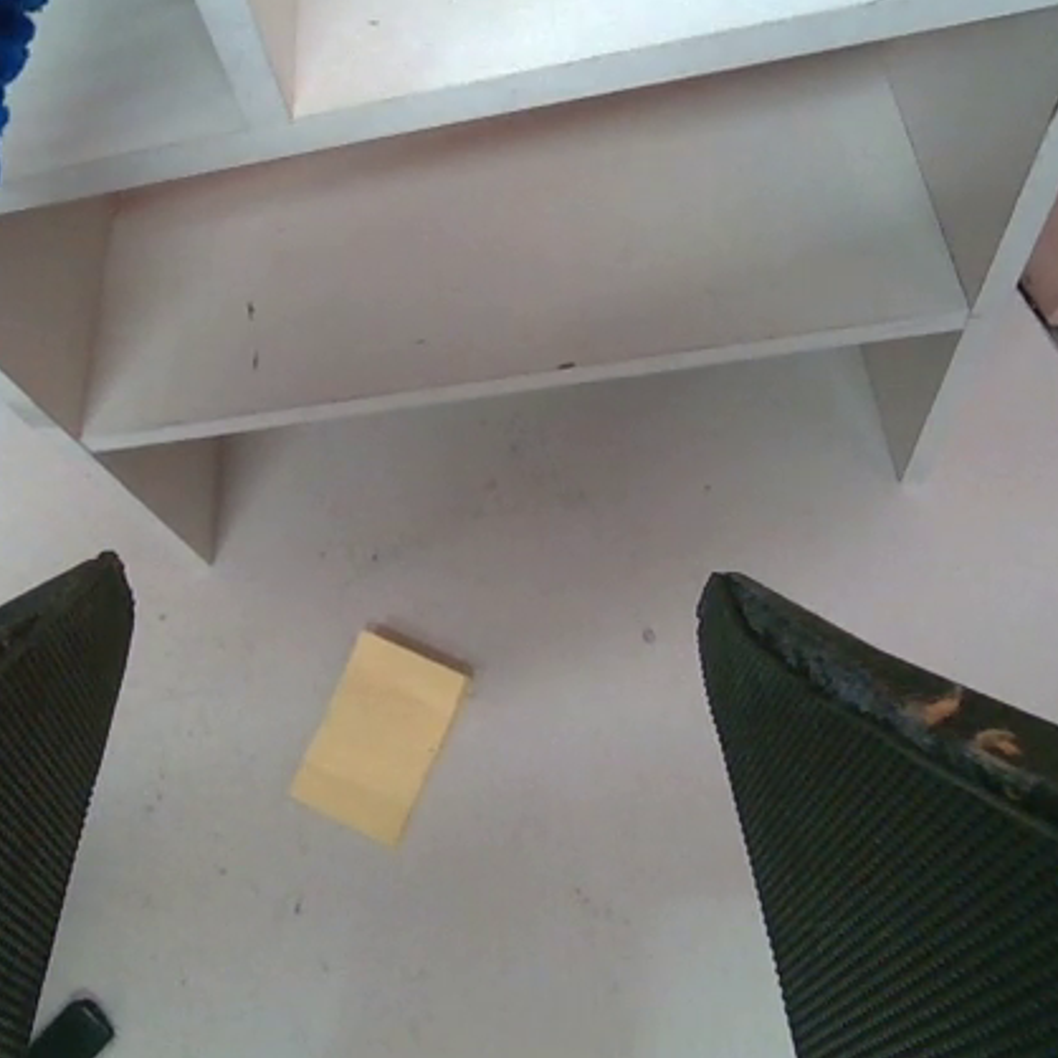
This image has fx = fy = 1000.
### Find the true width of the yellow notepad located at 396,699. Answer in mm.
Probably around 49mm.

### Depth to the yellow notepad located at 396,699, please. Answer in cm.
41.9cm from the camera.

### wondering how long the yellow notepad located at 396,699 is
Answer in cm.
My estimate is 7.5cm.

